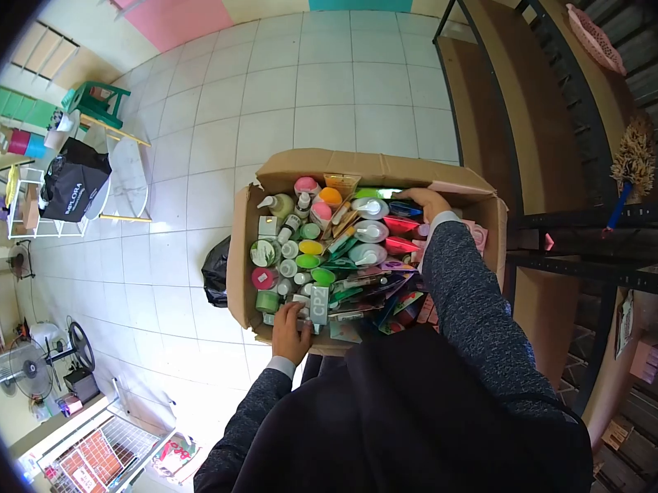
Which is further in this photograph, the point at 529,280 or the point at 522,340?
the point at 529,280

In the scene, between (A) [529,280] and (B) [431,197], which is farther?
(A) [529,280]

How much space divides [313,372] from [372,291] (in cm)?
51.0

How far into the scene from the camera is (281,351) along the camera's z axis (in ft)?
1.46

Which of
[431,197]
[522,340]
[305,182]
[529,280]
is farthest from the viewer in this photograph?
[529,280]

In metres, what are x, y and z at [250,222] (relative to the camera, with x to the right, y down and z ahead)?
(-0.168, -0.052, 0.522)

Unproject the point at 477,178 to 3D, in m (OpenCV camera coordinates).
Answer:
(0.351, -0.167, 0.516)

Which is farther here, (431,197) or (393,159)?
(393,159)

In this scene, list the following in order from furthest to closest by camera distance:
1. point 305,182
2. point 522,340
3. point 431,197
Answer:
point 305,182
point 431,197
point 522,340

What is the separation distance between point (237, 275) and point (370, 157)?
0.41 metres

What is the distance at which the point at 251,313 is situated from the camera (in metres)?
0.54

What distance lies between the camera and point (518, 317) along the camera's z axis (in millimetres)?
670

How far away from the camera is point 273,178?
528mm

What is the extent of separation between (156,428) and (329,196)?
2160mm

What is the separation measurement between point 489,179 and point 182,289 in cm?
173.0

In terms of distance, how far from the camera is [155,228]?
120.1 centimetres

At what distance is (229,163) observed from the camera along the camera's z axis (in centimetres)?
116.7

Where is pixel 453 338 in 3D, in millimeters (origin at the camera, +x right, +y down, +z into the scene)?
(146, 109, 258)

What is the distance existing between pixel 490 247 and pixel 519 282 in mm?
325

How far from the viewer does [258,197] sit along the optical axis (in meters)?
0.55

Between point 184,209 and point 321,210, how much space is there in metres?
1.01

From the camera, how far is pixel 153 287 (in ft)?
3.96

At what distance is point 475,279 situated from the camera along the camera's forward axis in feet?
0.95
